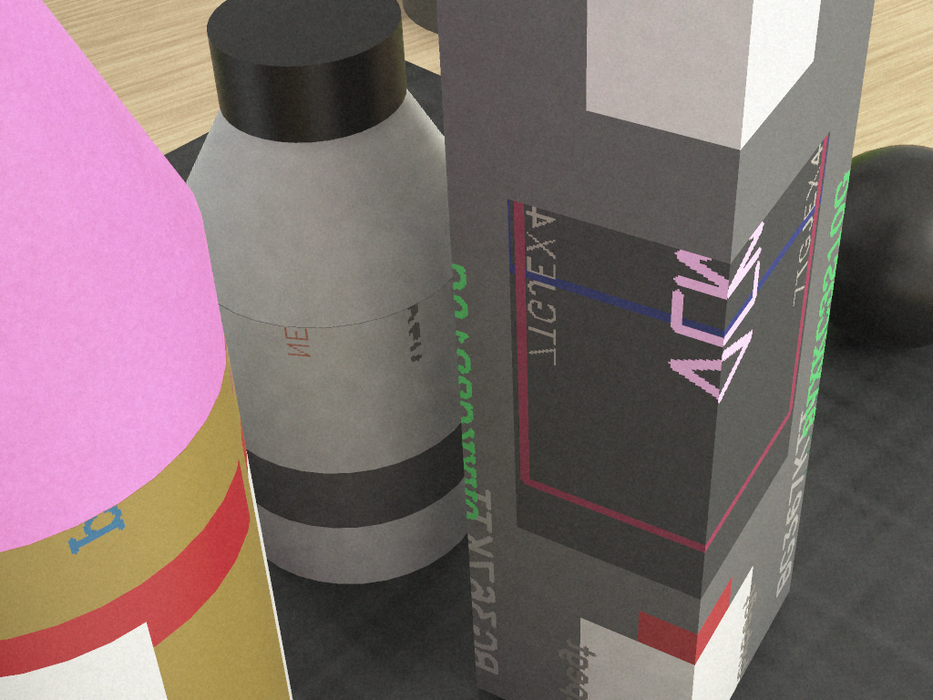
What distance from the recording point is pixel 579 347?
19.5 cm

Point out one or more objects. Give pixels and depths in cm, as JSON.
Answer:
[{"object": "ball", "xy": [886, 250], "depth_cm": 29.4}]

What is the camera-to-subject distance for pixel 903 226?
11.52 inches

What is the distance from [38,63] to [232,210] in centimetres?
9.5

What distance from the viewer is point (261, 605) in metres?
0.186

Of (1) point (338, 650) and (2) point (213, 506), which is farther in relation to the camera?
(1) point (338, 650)

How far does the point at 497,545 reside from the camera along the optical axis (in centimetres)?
22.9

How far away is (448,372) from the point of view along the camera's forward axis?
255mm

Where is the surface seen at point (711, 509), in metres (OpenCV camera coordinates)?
(0.033, 0.021, 0.201)

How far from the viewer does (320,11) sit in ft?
0.757

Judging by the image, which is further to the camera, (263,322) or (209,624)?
(263,322)

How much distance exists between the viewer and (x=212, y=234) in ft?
0.773

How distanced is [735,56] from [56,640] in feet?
0.309

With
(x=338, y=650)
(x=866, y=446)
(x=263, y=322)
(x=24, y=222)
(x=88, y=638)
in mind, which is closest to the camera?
(x=24, y=222)

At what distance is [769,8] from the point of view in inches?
6.21

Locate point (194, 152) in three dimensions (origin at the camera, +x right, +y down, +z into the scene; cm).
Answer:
(-7.2, -5.2, 39.5)

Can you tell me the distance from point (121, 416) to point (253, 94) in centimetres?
8.9

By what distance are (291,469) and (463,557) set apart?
4.1 centimetres
